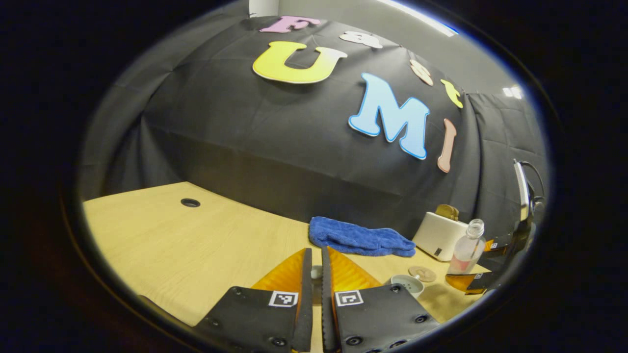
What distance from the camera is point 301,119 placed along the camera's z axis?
478 millimetres

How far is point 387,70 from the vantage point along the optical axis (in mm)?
508

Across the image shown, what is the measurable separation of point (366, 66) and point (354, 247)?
805 millimetres

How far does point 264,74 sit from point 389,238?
784 mm

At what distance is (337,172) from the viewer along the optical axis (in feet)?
1.672

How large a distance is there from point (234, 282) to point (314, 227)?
30.3 cm

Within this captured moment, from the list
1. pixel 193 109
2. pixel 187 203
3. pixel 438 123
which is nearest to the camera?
pixel 187 203

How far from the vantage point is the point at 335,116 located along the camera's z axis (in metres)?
0.493

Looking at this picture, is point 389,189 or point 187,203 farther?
point 389,189

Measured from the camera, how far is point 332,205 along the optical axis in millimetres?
521

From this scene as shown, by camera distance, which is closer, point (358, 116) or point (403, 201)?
point (358, 116)

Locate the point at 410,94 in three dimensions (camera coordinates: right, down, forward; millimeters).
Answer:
(452, -459, 525)

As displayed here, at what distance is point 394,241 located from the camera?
0.438m

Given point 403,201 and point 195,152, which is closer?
point 195,152

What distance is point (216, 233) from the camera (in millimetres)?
257

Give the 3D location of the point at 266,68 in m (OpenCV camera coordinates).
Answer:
(-0.168, -0.452, 0.404)

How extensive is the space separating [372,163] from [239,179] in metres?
0.457

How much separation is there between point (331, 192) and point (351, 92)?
429 mm

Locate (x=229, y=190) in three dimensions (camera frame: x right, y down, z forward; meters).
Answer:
(-0.290, 0.039, 0.482)

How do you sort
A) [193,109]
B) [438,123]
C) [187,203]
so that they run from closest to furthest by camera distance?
[187,203]
[193,109]
[438,123]

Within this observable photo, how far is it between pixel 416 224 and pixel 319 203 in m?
0.468

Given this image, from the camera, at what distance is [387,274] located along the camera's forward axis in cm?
27.0

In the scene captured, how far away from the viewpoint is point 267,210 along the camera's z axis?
50.5cm
